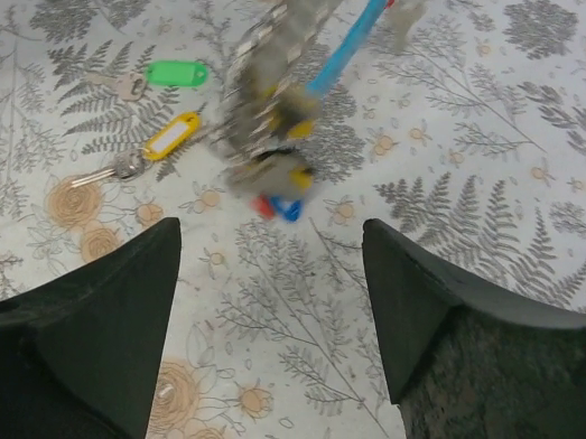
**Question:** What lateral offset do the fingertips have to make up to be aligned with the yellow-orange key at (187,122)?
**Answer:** Something like 6.3 centimetres left.

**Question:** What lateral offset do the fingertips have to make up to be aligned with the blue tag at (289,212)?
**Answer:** Something like 1.2 centimetres right.

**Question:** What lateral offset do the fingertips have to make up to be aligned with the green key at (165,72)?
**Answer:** Something like 8.4 centimetres left.

